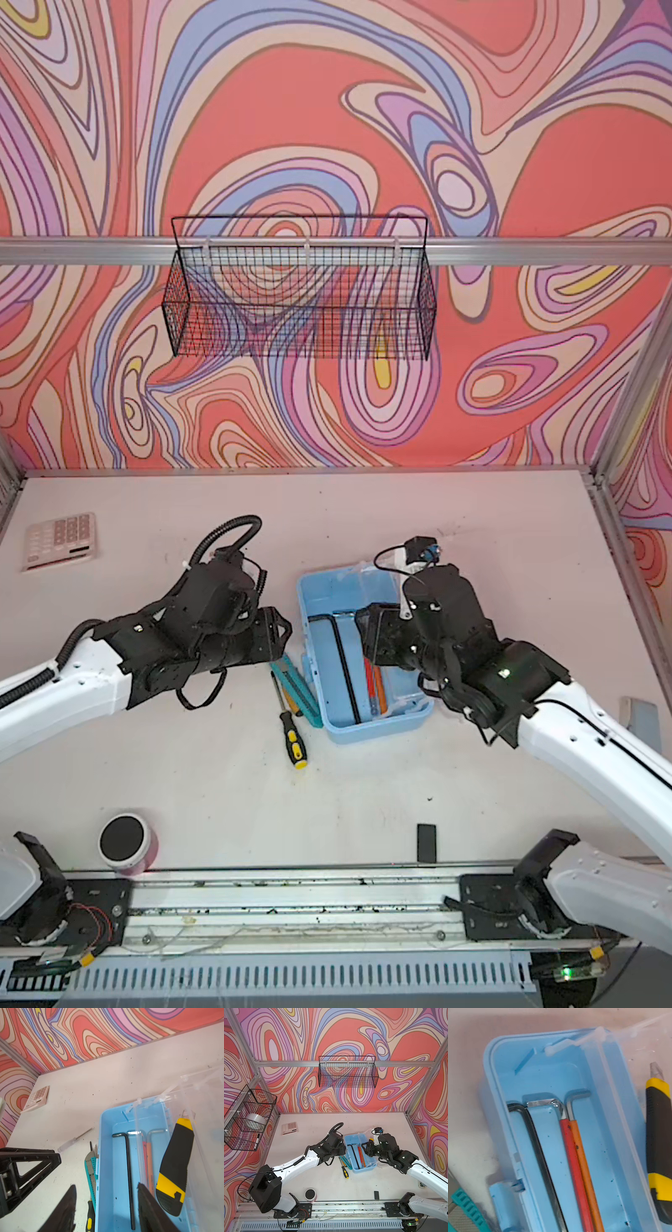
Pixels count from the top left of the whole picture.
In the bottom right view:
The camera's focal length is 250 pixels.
Operator: Which is the far one, the teal utility knife at 477,1231 or the yellow-and-black utility knife at 661,1152? Reply in plain English.
Robot: The yellow-and-black utility knife is more distant.
Operator: Distance between the teal utility knife at 477,1231 and the black hex key at 546,1174 please
Reply in plain English.
Robot: My estimate is 9.0 centimeters.
Operator: Any idea how far the orange-sleeved hex key at 591,1193 is from point 545,1059? Reply in plain English.
Robot: 15.6 centimeters
Operator: distance camera the light blue rectangular plastic case at 538,1072
Reply in plain English.
Robot: About 29.7 centimeters.
Operator: i need the depth for point 617,1086
Reply in plain English.
Robot: That's 28.5 centimeters.
Operator: Give the depth of point 546,1164 relative to the camera. Reply in plain English.
Robot: Approximately 27.1 centimeters.
